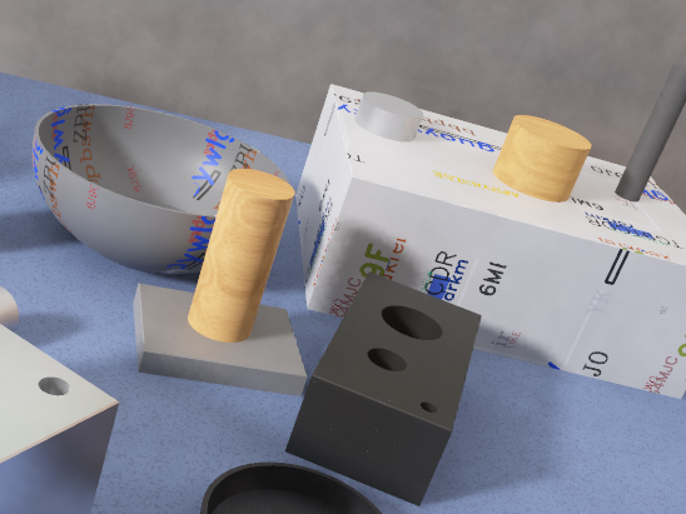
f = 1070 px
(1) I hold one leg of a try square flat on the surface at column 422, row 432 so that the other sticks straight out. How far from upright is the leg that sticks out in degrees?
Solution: around 90 degrees
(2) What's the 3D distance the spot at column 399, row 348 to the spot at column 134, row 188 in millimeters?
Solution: around 179 millimeters
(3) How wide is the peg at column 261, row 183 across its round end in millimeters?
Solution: around 25 millimeters
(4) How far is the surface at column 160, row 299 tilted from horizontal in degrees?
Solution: around 0 degrees
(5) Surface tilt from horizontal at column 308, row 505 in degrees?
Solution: around 0 degrees
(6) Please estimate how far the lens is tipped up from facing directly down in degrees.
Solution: around 67 degrees
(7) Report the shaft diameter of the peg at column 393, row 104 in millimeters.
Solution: around 31 millimeters
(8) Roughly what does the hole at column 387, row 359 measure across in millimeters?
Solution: around 15 millimeters
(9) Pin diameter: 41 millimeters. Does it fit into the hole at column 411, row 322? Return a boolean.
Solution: false
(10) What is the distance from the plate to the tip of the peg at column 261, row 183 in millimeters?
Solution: around 61 millimeters
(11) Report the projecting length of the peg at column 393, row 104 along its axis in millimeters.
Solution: around 13 millimeters
